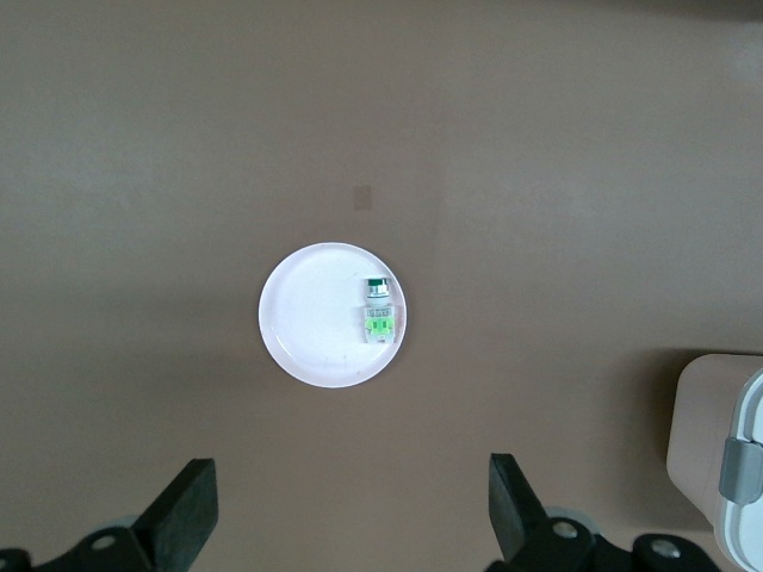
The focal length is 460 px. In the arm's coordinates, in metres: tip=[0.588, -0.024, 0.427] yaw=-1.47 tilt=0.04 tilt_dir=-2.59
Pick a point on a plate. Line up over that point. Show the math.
Plate: at (314, 292)
Spot straight below the gripper: (371, 300)
Offset right in the image ≈ -0.074 m
Offset up in the image ≈ 0.008 m
Image right, in the arm's axes = (cos(yaw), sin(yaw)) = (cos(-1.47), sin(-1.47)) = (0.101, -0.995)
Image up, in the arm's axes = (-sin(yaw), cos(yaw)) = (0.995, 0.101)
Move = offset right × image right + offset up × image up = -0.074 × (0.101, -0.995) + 0.008 × (0.995, 0.101) = (0.000, 0.074) m
Target = tip + move = (0.588, -0.024) + (0.000, 0.074) = (0.588, 0.050) m
Length of the move = √(0.000² + 0.074²) = 0.074 m
Lined up before the move (within 0.02 m)? 0.074 ≥ 0.02, so no
